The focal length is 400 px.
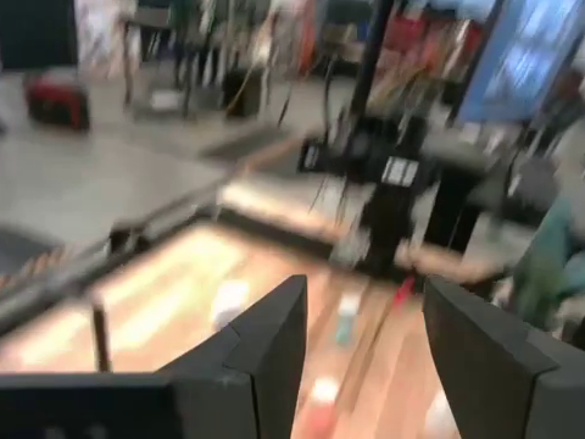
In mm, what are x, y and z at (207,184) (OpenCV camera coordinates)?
(-584, -243, 2839)

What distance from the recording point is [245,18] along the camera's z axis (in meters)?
4.013

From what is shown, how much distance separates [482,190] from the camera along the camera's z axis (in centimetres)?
93.9

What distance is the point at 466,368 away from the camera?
0.250ft

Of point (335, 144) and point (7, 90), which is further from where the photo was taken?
point (7, 90)

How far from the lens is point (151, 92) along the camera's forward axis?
4.167 m

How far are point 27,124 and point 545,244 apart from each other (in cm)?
395.5

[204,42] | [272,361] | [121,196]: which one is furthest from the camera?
[204,42]

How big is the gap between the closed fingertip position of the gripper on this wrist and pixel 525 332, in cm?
4.6

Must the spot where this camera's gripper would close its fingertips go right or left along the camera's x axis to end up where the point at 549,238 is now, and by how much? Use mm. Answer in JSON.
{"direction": "right", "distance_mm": 308}

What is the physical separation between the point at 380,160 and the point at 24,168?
2920mm

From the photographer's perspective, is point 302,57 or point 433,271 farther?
point 302,57

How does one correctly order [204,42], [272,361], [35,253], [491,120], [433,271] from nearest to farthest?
[272,361], [433,271], [491,120], [35,253], [204,42]

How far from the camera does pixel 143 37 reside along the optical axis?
3.937m

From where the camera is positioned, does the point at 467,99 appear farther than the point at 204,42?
No

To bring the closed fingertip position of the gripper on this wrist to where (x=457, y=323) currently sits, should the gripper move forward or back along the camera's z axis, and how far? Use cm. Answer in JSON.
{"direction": "back", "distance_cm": 2.8}

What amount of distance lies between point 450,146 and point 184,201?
1.927m

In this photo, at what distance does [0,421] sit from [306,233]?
0.763 m

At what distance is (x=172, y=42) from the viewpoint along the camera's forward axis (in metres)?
3.882

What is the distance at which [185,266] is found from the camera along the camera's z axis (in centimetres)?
66.7

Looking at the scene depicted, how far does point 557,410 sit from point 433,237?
103.5cm

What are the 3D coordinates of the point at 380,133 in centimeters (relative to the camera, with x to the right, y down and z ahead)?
(11.5, -11.1, 50.1)

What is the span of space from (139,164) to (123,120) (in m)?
1.097

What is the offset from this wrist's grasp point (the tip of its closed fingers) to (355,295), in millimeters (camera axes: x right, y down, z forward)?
(84, 106, 537)

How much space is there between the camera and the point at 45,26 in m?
3.432

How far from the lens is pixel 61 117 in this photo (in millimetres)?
3402

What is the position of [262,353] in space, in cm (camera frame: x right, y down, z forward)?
(-0.5, 2.1, 6.4)
